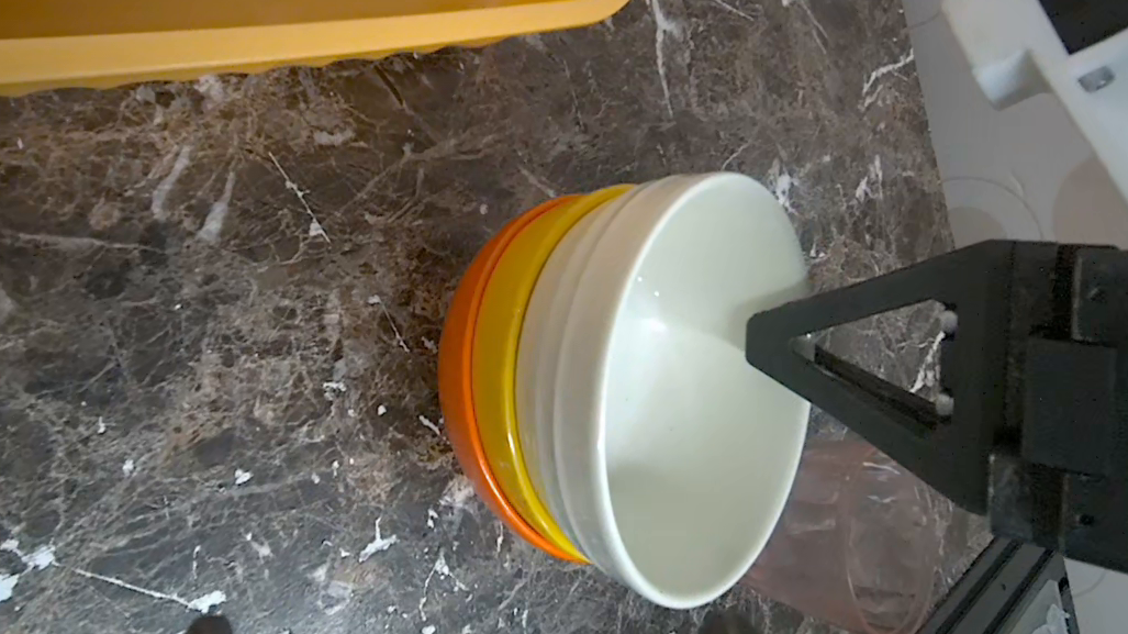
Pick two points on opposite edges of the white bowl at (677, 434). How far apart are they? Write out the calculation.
Actual span: about 10.9 cm
Opposite edges: (664, 604), (685, 177)
Span in pixels = sqrt((685 - 664)^2 + (604 - 177)^2) = 428 px
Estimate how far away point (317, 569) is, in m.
0.241
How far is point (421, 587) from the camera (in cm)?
26.1
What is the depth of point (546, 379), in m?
0.194
